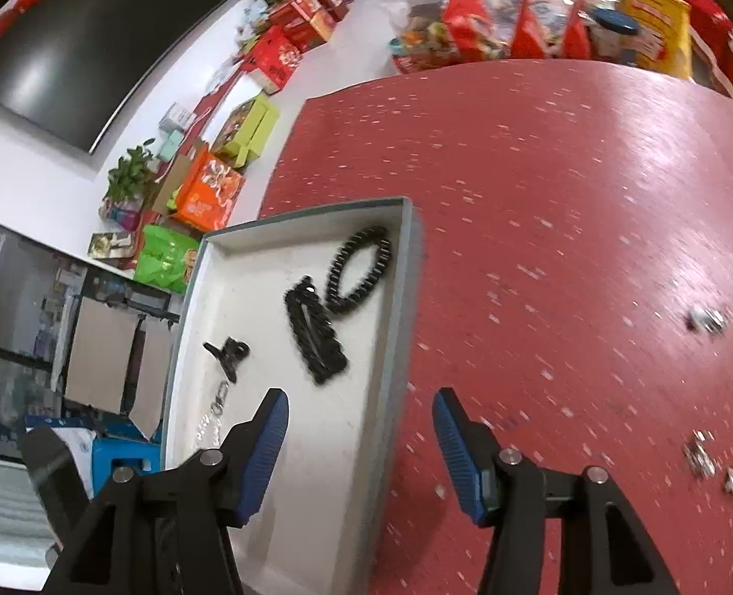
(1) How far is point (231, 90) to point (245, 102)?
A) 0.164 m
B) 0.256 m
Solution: A
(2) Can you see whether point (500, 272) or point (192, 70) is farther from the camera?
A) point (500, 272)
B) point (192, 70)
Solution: B
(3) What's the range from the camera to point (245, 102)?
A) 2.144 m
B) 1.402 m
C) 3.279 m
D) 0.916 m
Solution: B
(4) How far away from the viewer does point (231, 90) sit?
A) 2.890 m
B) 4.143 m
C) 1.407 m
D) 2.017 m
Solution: C
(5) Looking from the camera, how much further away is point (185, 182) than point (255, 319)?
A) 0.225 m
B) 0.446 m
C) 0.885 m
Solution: C
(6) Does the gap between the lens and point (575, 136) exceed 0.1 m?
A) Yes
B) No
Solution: A
